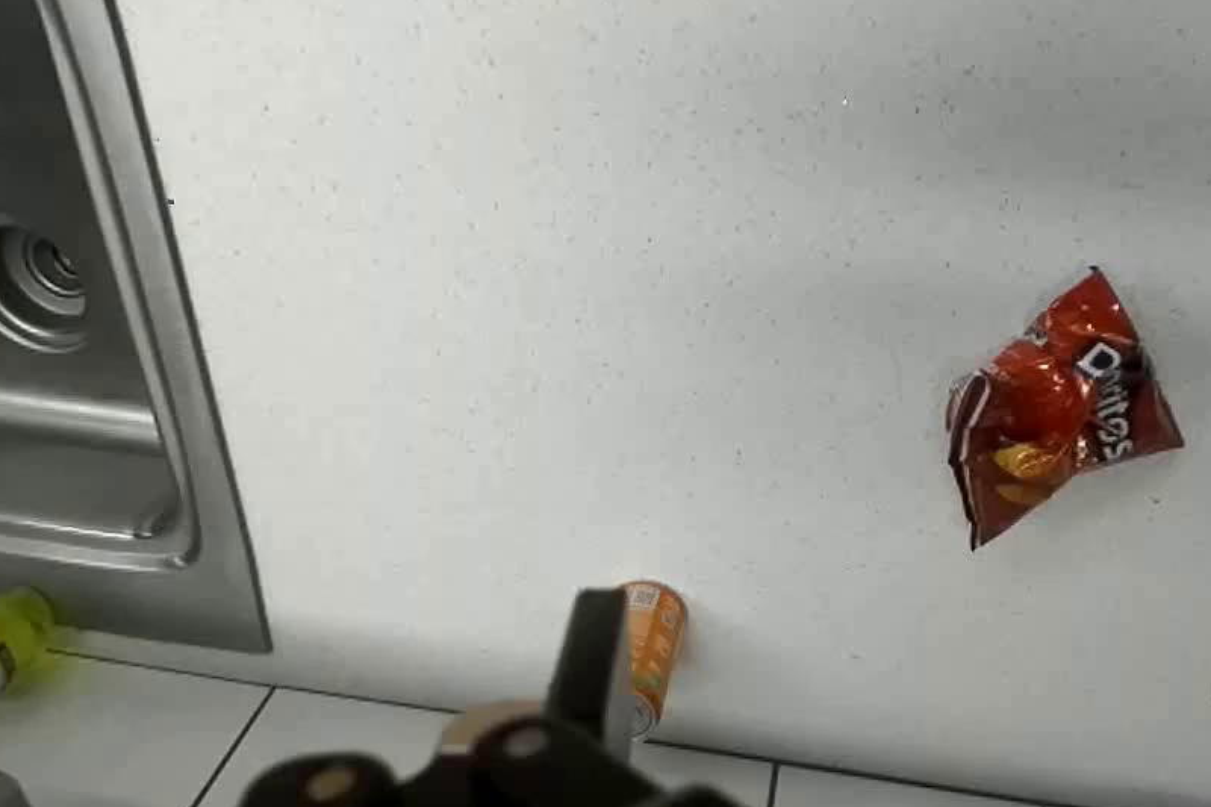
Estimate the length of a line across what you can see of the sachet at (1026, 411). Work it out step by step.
Physical size ~ 11.6 cm
Opposite edges: (947, 451), (1146, 352)
Size in pixels = sqrt((1146 - 947)**2 + (451 - 352)**2) = 222 px
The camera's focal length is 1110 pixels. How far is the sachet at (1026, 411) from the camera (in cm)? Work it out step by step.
Depth = focal length * physical size / size in pixels = 1110 * 11.6 / 222 = 58.0 cm
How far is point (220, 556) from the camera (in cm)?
80.8
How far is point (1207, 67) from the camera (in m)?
0.516
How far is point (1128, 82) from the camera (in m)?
0.525
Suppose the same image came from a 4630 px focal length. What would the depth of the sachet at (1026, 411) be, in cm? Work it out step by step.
Depth = focal length * physical size / size in pixels = 4630 * 11.6 / 222 = 241.9 cm
